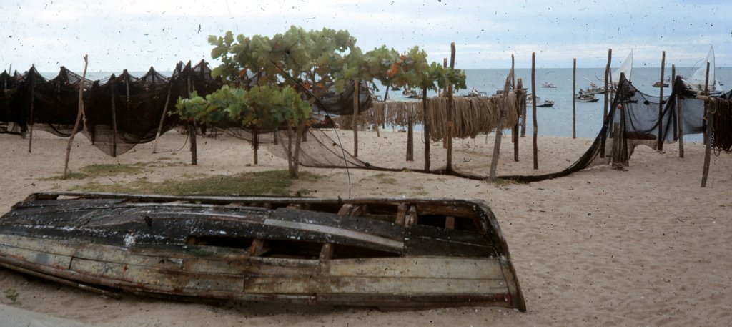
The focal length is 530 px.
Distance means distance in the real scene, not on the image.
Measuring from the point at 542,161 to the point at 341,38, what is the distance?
5980mm

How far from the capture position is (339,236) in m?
4.32

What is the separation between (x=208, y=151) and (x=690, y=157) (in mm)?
11352

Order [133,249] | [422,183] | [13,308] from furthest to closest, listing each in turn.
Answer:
[422,183] > [133,249] > [13,308]

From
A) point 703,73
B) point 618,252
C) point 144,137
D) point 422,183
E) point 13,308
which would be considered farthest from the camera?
point 703,73

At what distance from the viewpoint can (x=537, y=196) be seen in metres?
8.54

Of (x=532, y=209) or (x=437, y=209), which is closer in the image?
(x=437, y=209)

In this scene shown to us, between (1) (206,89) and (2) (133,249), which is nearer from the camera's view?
(2) (133,249)

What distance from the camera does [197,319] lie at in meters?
4.12

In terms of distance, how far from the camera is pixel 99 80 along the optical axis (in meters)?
12.7

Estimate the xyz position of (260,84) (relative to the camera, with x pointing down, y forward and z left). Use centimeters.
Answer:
(-134, 901, 178)

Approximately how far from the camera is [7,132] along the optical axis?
13891 mm

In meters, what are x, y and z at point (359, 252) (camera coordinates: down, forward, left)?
(0.75, 4.47, 0.06)

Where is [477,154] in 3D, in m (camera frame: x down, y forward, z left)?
(-0.22, 13.48, -2.83)

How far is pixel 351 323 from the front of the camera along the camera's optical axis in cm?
397

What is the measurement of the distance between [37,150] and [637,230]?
12.9 metres

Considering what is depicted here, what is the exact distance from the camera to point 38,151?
12742 millimetres

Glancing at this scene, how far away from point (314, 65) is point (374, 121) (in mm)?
8678

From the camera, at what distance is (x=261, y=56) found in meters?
8.20

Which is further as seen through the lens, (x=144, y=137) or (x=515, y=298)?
(x=144, y=137)

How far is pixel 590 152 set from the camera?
33.9 feet

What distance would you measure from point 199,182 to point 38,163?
4.69 metres

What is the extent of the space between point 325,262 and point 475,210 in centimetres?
131
